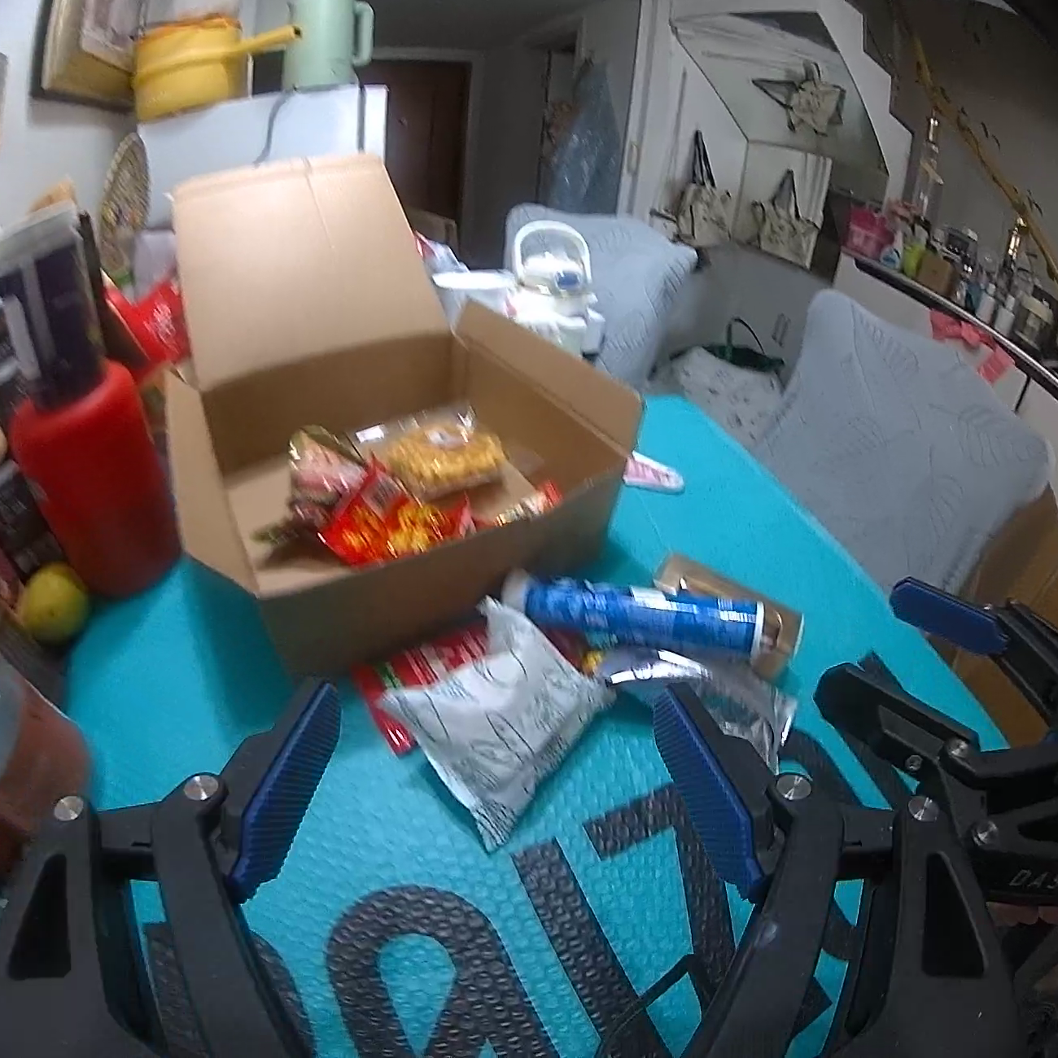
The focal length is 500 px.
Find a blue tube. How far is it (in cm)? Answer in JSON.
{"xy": [631, 615], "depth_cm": 24.9}
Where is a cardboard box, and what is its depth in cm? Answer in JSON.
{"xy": [315, 317], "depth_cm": 36.7}
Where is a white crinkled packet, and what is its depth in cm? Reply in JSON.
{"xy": [496, 729], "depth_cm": 20.8}
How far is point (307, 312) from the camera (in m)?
0.364
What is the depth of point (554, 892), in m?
0.191
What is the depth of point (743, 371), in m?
1.593
